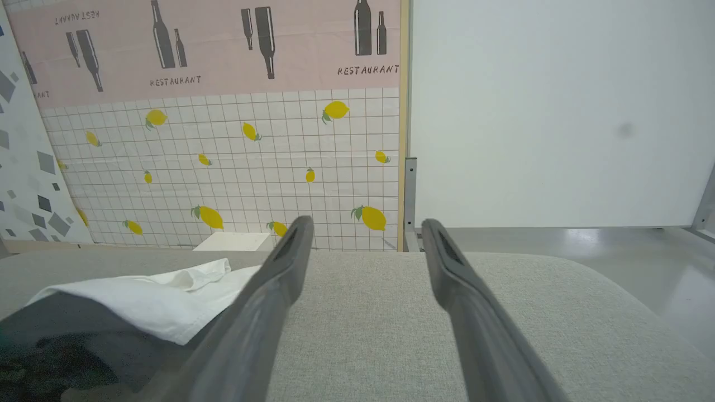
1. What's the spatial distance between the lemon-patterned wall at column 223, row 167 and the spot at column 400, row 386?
91.1 centimeters
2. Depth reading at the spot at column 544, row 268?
38.4 centimeters
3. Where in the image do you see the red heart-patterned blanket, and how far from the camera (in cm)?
no red heart-patterned blanket in view
